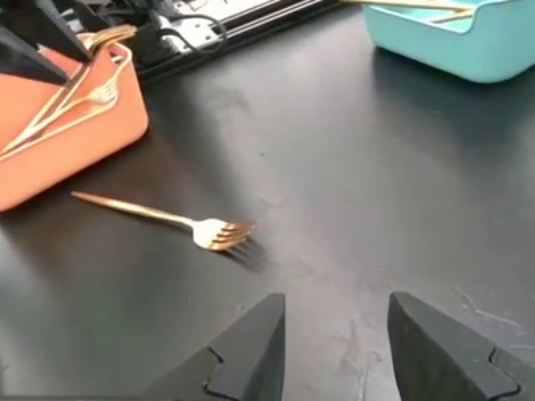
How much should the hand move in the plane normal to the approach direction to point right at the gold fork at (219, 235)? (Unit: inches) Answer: 2.7 in to the left, then 2.3 in down
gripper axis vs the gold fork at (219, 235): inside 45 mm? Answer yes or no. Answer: No
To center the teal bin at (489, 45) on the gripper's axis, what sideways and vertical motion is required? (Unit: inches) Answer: 6.0 in to the right, then 3.2 in up
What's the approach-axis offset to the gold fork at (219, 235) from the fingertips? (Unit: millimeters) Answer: 211 mm
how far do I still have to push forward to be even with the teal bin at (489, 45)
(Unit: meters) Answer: 0.298 m
